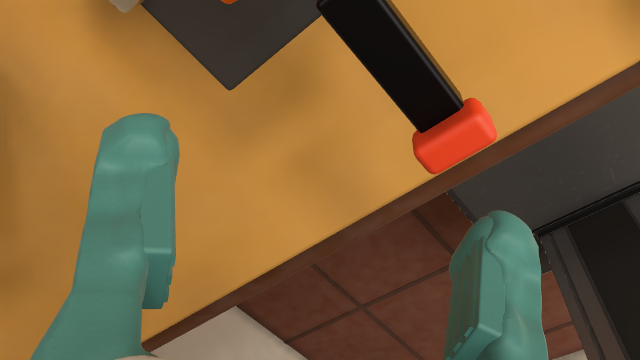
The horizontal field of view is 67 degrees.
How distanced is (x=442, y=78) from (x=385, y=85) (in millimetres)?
16

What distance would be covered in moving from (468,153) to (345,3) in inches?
2.22

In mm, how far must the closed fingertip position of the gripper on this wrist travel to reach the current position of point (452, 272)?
38

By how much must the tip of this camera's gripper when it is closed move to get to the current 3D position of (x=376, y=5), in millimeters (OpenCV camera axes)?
(14, -51, 7)

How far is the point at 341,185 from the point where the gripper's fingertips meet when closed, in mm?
133

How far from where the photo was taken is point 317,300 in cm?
156.6

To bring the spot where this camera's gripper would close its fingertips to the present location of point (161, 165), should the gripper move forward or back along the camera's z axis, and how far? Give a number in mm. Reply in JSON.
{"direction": "back", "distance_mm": 23}

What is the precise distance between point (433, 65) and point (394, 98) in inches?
0.57

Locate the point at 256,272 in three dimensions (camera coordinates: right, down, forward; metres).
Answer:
(-0.039, 0.057, 0.302)

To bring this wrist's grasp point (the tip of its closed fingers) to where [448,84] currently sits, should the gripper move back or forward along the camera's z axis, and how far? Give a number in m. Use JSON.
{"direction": "forward", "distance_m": 0.020}

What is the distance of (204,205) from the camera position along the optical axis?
0.894 ft

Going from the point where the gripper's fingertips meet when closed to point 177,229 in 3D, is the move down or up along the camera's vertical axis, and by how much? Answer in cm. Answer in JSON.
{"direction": "down", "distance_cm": 2.4}

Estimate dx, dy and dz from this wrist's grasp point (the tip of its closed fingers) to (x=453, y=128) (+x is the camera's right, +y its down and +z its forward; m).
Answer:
(0.038, -0.020, 0.020)

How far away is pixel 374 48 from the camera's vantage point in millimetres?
137

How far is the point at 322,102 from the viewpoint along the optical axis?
22.8cm

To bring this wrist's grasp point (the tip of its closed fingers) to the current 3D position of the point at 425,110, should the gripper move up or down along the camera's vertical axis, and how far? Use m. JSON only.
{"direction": "up", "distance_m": 0.025}

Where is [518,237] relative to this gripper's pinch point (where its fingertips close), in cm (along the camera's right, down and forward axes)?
(4.5, 0.9, -1.0)

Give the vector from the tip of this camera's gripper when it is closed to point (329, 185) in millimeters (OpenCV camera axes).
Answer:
(4, -2, 134)

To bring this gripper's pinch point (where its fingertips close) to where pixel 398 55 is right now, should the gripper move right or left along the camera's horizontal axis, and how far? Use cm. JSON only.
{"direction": "right", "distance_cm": 2.1}

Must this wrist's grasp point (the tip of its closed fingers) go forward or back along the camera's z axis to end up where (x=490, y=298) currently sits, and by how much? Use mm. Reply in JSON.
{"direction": "back", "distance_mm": 25}
